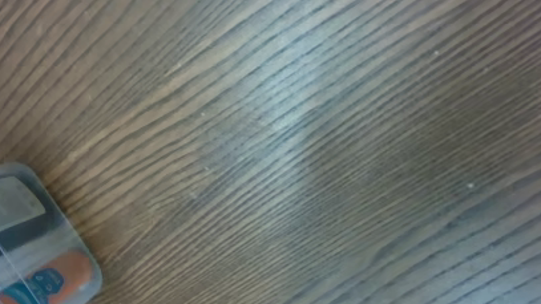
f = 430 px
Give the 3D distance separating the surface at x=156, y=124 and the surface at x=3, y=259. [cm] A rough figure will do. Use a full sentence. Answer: The direct distance between the surface at x=156, y=124 and the surface at x=3, y=259 works out to 12 centimeters.
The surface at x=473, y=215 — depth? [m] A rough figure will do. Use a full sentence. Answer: The surface at x=473, y=215 lies at roughly 0.25 meters from the camera.
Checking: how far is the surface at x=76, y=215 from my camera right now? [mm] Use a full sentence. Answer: The distance from the camera to the surface at x=76, y=215 is 305 millimeters.
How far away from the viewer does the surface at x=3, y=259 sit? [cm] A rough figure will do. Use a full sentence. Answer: The range from the camera to the surface at x=3, y=259 is 24 centimeters.
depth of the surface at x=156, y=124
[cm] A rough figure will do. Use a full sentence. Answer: In this image, the depth of the surface at x=156, y=124 is roughly 28 centimeters.
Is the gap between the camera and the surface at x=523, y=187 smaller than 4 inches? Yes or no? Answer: no
